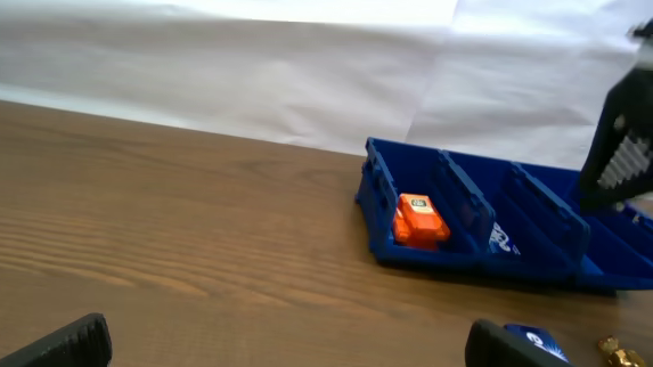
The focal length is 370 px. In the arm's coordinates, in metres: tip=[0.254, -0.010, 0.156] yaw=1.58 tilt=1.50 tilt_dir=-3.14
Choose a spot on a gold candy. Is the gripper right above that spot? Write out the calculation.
Gold candy: pixel (626, 361)
Spot straight below the gripper: below the image
Error right in the image ~ 0.315 m
Error up in the image ~ 0.158 m
Image right, in the arm's axes = (cos(yaw), sin(yaw)) = (cos(1.58), sin(1.58)) = (-0.009, 1.000)
Image up, in the arm's axes = (-sin(yaw), cos(yaw)) = (-1.000, -0.009)
Move = error right * image right + error up * image up = 0.315 * (-0.009, 1.000) + 0.158 * (-1.000, -0.009) = (-0.161, 0.314) m
Target = tip + move = (0.254, -0.010) + (-0.161, 0.314) = (0.093, 0.304) m
Length of the move = sqrt((-0.161)**2 + 0.314**2) = 0.353 m
Lined up (within 0.02 m)? 0.353 >= 0.02, so no
